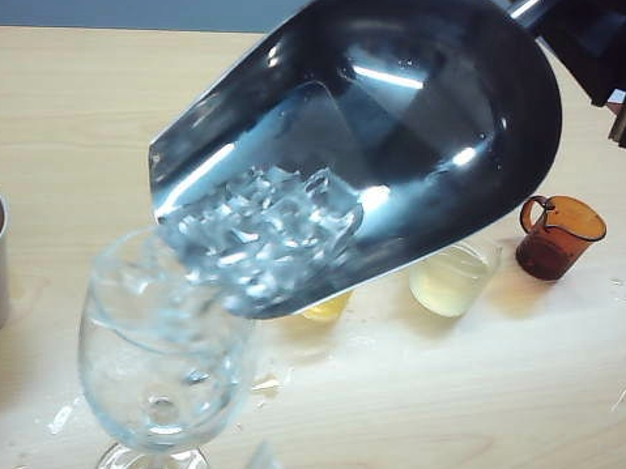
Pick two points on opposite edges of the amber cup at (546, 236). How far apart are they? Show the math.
Actual span ≈ 7.8 cm
Edge pixels: (519, 262), (582, 203)
Span in pixels = √((582 - 519)² + (262 - 203)²) = 86 px
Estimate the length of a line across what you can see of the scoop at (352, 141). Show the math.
Actual span ≈ 11.1 cm
Edge pixels: (282, 24), (422, 257)
Span in pixels = √((422 - 282)² + (257 - 24)²) = 272 px
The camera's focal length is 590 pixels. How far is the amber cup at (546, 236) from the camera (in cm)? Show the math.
Depth = focal length · actual span / span in pixels = 590 · 7.8 / 86 = 53.5 cm
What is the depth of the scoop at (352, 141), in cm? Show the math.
Depth = focal length · actual span / span in pixels = 590 · 11.1 / 272 = 24.1 cm
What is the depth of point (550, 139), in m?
0.25
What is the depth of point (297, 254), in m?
0.22
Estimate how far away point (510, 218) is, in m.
0.62
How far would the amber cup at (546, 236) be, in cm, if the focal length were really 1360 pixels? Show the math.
Depth = focal length · actual span / span in pixels = 1360 · 7.8 / 86 = 123.3 cm
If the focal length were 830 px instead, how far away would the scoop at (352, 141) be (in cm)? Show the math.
Depth = focal length · actual span / span in pixels = 830 · 11.1 / 272 = 33.9 cm
